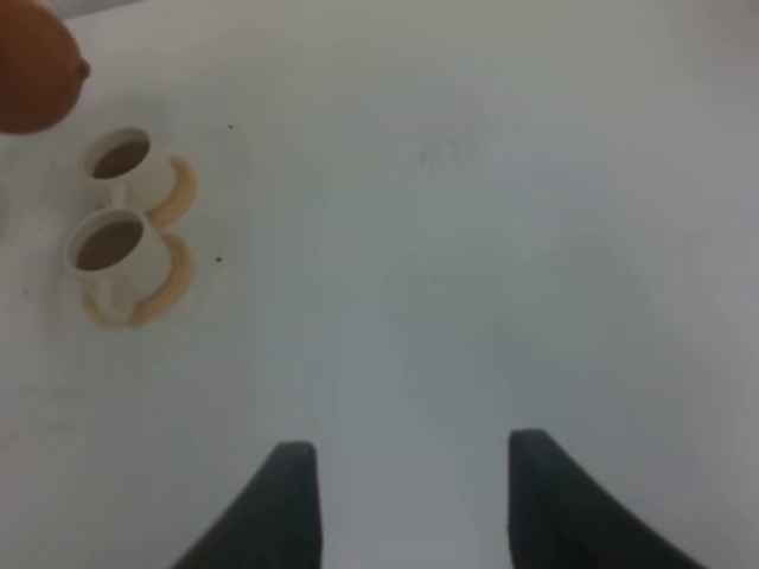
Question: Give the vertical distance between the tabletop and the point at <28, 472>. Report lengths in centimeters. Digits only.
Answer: 0.0

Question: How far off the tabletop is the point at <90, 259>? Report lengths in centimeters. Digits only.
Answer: 3.4

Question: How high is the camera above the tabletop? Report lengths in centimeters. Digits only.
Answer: 36.9

